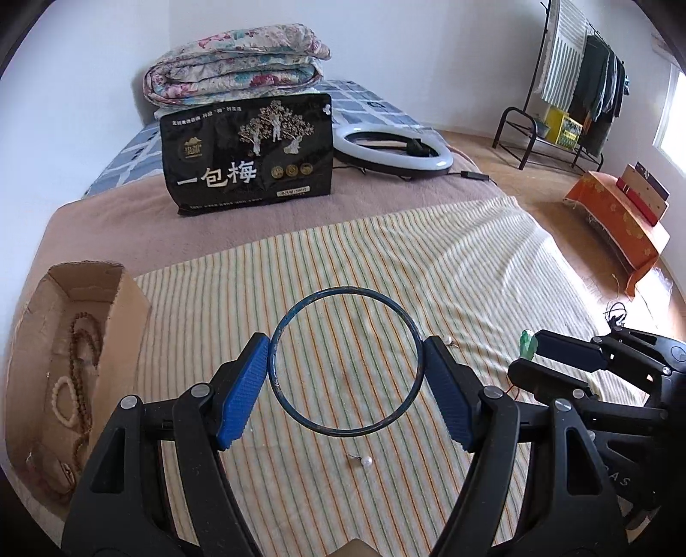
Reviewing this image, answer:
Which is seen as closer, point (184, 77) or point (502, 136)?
point (184, 77)

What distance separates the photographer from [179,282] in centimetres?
25.4

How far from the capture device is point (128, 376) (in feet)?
0.538

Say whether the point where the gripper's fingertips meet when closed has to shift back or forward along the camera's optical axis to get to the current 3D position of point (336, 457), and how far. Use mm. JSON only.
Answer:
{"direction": "forward", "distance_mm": 33}

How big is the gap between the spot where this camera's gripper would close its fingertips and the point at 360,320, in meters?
0.116

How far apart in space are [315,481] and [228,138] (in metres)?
0.380

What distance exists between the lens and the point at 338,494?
0.472 feet

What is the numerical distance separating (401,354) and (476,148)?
5.931 feet

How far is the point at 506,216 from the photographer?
37.8 centimetres

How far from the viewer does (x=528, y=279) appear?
29.9 cm

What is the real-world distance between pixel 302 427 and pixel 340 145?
0.434m

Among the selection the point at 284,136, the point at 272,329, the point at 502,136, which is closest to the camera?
the point at 272,329

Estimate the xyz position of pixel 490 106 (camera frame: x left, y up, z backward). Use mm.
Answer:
(-1138, 1278, -1534)

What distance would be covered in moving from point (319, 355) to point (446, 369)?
5.84 inches

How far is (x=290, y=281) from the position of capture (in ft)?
0.881

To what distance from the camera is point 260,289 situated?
0.259 m

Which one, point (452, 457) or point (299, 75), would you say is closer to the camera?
point (452, 457)

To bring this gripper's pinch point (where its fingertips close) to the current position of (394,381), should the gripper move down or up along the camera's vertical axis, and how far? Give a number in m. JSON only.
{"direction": "down", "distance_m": 0.060}

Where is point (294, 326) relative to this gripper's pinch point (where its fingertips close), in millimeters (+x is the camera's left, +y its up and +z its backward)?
(46, -17, -106)

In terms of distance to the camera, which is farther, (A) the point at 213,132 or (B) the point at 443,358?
(A) the point at 213,132

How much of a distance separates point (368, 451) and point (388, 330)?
11.3cm

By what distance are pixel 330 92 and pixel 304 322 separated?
3.601 feet

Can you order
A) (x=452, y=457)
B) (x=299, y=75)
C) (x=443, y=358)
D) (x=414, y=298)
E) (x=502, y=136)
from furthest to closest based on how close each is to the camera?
(x=502, y=136), (x=299, y=75), (x=414, y=298), (x=452, y=457), (x=443, y=358)

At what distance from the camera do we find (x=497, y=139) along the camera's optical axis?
5.068 ft

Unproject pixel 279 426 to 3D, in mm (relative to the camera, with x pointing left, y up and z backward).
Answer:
(51, -122, -176)

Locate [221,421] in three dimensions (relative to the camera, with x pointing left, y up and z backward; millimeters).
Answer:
(36, -45, -62)

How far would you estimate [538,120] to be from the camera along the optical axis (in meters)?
1.272
